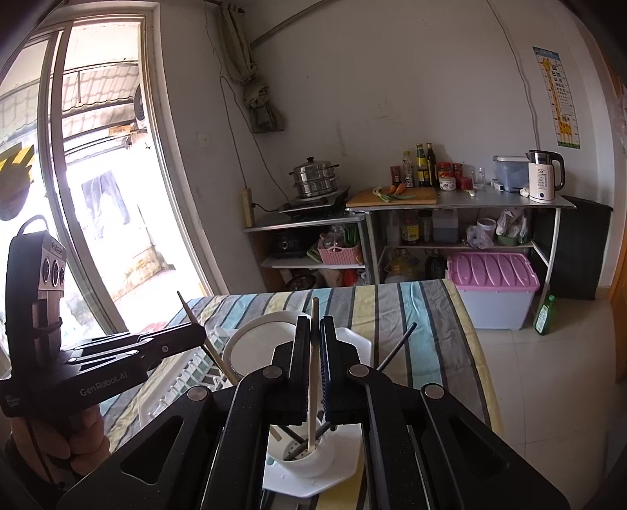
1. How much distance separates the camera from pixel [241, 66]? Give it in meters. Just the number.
1.122
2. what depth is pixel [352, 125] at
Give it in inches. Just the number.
52.5
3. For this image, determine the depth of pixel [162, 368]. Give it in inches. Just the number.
16.7
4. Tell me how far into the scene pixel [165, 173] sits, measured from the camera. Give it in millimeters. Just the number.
1052
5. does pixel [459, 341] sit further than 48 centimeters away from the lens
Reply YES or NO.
NO
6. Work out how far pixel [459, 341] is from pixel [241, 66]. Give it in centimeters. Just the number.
175.1
